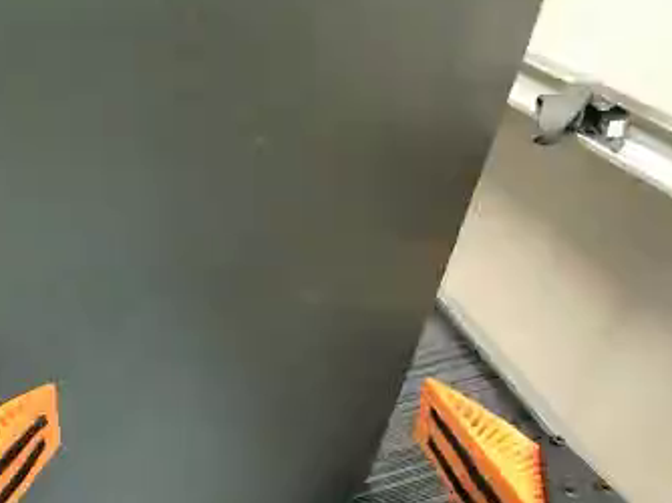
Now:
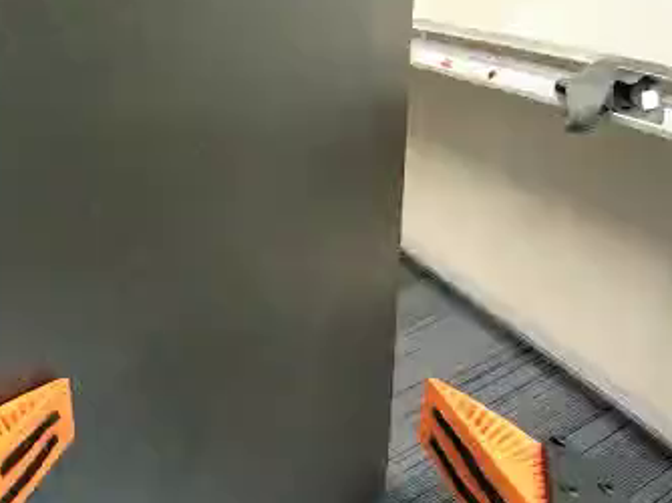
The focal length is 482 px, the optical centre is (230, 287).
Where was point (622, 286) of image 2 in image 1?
[565, 306]
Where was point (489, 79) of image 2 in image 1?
hidden
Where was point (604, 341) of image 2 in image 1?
[539, 354]
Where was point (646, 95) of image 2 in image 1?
[614, 124]
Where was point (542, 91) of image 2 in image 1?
[527, 102]
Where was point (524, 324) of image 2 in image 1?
[475, 327]
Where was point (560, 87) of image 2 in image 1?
[539, 100]
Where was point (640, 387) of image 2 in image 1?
[559, 401]
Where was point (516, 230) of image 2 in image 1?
[489, 237]
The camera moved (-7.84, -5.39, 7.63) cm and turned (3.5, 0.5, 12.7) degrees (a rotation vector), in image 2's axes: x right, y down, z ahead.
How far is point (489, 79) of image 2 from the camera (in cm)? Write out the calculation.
Match in image 1: hidden, so can't triangulate
Depth ≈ 86.3 cm
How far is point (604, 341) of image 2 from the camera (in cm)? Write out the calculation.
Match in image 1: (539, 354)
Lens distortion: small
Corrected for the turn = (539, 354) rotated by (-3.5, -0.5, -12.7) degrees = (545, 314)
Shift in x = 545 − 604 = -59 px
Pixels from centre = 545 − 230 = 315 px
Depth = (focal length × move right − pixels from centre × move ahead) / shift = (482 × (-7.84) − 315 × 7.63) / (-59) = (-3778.88 − 2403.45) / (-59) = -6182.33 / (-59) = 104.8 cm
